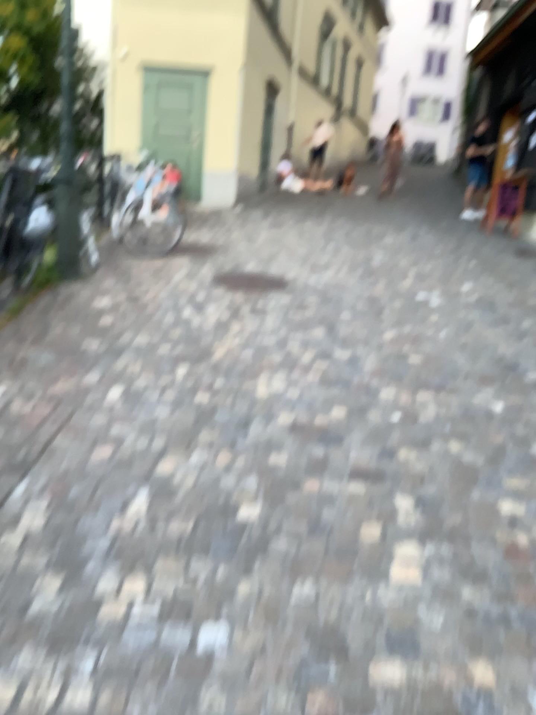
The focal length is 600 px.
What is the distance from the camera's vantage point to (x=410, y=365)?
4.03m

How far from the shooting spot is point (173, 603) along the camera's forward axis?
1.81 meters

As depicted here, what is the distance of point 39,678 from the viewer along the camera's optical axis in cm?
153

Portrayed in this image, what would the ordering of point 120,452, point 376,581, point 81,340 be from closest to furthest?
point 376,581 → point 120,452 → point 81,340

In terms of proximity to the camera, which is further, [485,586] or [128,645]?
[485,586]

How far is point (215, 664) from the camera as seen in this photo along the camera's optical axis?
1593 millimetres

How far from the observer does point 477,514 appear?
2.37 m

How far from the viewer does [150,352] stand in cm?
389

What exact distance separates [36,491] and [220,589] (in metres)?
0.90

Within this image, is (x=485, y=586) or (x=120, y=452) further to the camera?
(x=120, y=452)

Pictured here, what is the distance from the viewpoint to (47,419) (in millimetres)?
2932

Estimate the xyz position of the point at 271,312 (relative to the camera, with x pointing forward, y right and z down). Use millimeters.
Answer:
(4961, 31, -302)

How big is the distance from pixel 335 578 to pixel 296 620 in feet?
0.80

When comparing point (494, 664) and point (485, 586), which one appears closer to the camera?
point (494, 664)

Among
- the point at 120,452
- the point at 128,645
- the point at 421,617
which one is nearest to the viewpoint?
the point at 128,645

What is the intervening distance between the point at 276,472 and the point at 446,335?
2660mm

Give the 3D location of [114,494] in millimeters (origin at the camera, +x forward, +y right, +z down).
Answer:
(2344, -592, 561)

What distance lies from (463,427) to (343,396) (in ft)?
2.20

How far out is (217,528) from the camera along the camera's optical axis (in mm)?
2191

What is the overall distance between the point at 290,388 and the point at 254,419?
0.49m

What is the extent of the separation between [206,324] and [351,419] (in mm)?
1733

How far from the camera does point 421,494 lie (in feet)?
8.16

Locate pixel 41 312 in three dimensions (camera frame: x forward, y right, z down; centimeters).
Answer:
(453, -169, -28)
